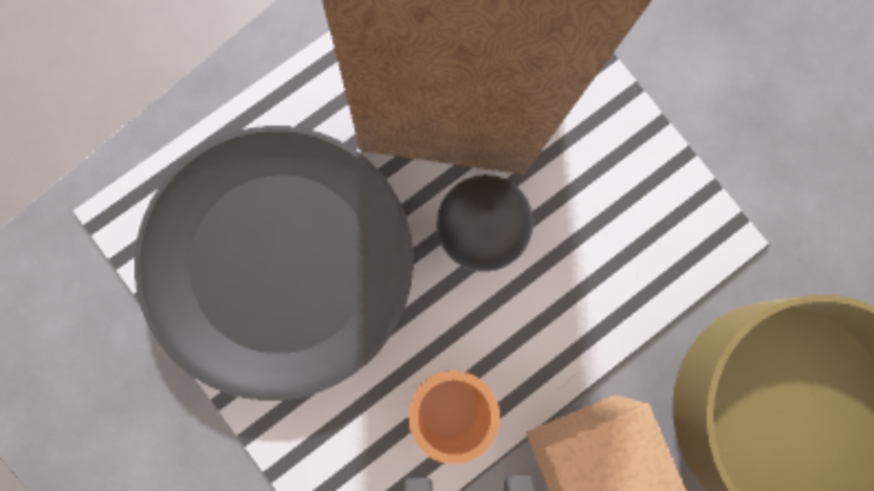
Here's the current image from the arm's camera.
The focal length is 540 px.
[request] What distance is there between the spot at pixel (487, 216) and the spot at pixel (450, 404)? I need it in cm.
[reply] 11.9 cm
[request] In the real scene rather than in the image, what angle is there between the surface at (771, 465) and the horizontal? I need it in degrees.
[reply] 0°
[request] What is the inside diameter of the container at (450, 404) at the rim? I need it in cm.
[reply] 4.0 cm
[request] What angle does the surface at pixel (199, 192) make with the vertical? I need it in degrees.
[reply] 63°
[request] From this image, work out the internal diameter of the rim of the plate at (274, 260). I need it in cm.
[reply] 15.8 cm
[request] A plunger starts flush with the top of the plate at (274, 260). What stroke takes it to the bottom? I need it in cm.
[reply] 1.5 cm
